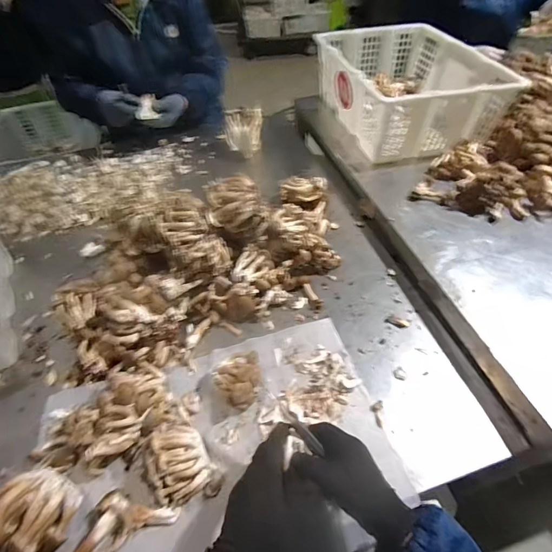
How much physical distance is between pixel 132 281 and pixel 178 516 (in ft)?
1.208

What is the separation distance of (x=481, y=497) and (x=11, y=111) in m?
2.167

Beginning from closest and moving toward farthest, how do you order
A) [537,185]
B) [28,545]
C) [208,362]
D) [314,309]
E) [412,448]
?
[28,545] < [412,448] < [208,362] < [314,309] < [537,185]

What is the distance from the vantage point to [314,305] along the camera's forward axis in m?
0.626

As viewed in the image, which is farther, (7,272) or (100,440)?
(7,272)

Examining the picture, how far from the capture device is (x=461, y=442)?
18.69 inches

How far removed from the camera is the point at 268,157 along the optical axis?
3.308ft

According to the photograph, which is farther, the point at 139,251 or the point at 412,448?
the point at 139,251

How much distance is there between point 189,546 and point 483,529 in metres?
1.036

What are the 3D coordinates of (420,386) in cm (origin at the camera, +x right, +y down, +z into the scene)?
(22.5, 17.3, 53.1)

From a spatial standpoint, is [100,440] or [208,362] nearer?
[100,440]

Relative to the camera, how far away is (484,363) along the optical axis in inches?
21.21

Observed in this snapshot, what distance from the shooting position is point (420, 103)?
72.7 centimetres

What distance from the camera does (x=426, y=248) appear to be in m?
0.650

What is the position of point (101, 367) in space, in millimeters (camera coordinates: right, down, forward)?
(-276, 145, 539)

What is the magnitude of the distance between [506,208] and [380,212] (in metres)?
0.254

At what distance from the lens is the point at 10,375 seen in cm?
56.4

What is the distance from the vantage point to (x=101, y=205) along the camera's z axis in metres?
0.805

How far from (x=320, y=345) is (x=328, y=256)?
0.179 m

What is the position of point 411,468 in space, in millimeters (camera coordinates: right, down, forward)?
(183, 261, 461)

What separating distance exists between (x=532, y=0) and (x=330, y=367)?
51.30 inches

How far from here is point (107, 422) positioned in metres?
0.448

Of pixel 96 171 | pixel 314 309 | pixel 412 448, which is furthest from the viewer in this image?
pixel 96 171
